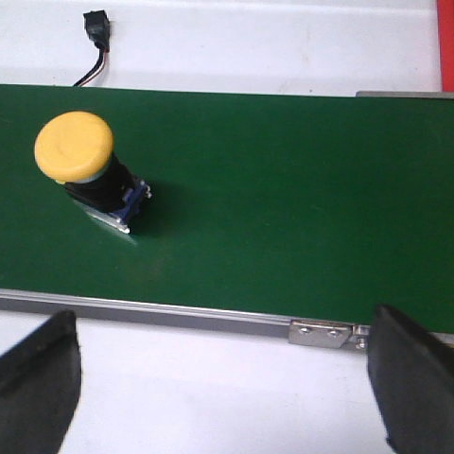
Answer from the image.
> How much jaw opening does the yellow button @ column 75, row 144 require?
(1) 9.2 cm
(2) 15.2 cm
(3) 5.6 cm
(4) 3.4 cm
(4) 3.4 cm
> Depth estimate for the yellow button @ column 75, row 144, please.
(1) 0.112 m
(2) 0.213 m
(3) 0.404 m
(2) 0.213 m
